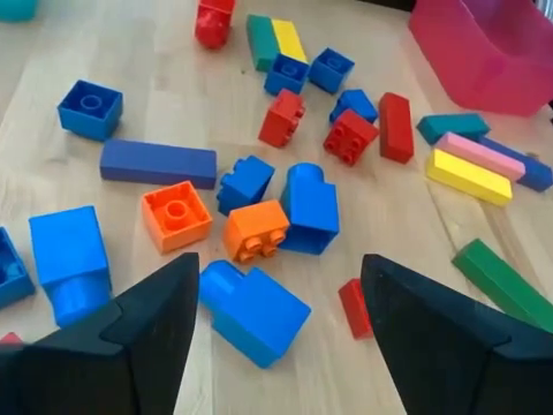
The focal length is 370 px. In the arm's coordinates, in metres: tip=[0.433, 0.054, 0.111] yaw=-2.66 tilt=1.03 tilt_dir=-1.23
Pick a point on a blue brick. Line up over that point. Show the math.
Blue brick: pixel (255, 310)
Where the gripper would land: (219, 377)
Offset right in the picture ≈ 0.012 m
Offset up in the picture ≈ 0.025 m
Picture right, in the arm's axes = (cos(yaw), sin(yaw)) = (cos(-2.66), sin(-2.66)) = (-0.886, -0.463)
Picture up, in the arm's axes = (-sin(yaw), cos(yaw)) = (0.463, -0.886)
Move = offset right · picture right + offset up · picture up = 0.012 · (-0.886, -0.463) + 0.025 · (0.463, -0.886) = (0.001, -0.028) m
Target = tip + move = (0.433, 0.054) + (0.001, -0.028) = (0.434, 0.026) m
Length of the move = √(0.001² + (-0.028)²) = 0.028 m
Already lined up (within 0.02 m)? 0.028 ≥ 0.02, so no
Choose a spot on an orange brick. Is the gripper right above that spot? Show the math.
Orange brick: pixel (256, 228)
Where the gripper would land: (219, 377)
Offset right in the picture ≈ 0.012 m
Offset up in the picture ≈ 0.073 m
Picture right, in the arm's axes = (cos(yaw), sin(yaw)) = (cos(-2.66), sin(-2.66)) = (-0.886, -0.463)
Picture up, in the arm's axes = (-sin(yaw), cos(yaw)) = (0.463, -0.886)
Move = offset right · picture right + offset up · picture up = 0.012 · (-0.886, -0.463) + 0.073 · (0.463, -0.886) = (0.023, -0.070) m
Target = tip + move = (0.433, 0.054) + (0.023, -0.070) = (0.456, -0.016) m
Length of the move = √(0.023² + (-0.070)²) = 0.074 m
Lined up (within 0.02 m)? 0.074 ≥ 0.02, so no
